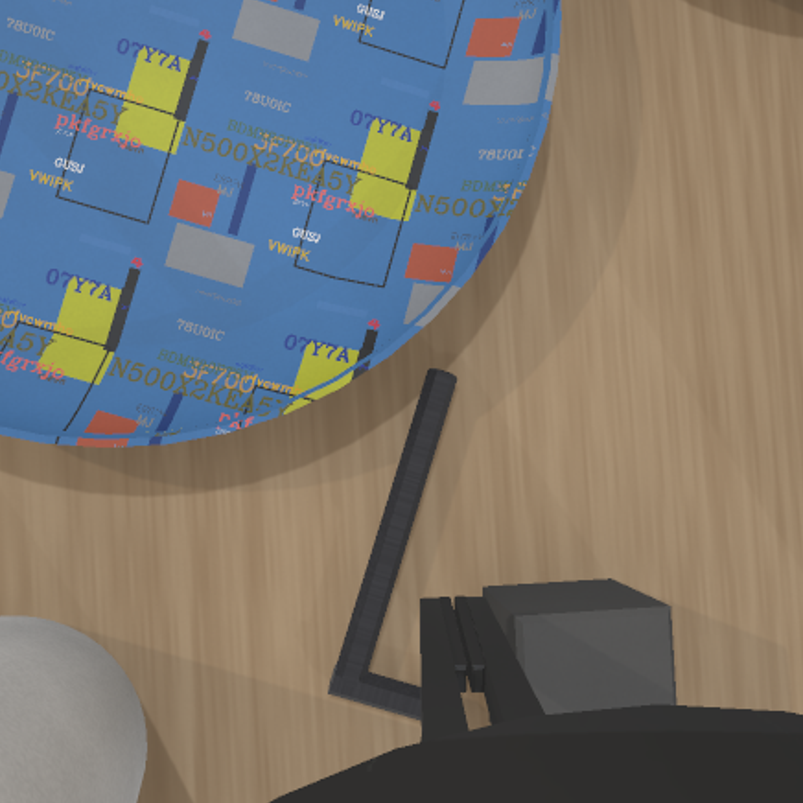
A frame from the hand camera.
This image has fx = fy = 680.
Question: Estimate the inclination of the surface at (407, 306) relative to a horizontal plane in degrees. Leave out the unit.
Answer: 38

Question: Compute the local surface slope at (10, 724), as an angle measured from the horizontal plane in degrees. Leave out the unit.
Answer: 82

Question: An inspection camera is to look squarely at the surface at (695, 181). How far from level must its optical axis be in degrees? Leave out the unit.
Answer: 90

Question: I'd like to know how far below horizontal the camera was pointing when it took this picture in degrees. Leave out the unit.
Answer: 83

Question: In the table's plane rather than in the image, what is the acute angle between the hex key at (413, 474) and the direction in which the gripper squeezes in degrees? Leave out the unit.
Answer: 72

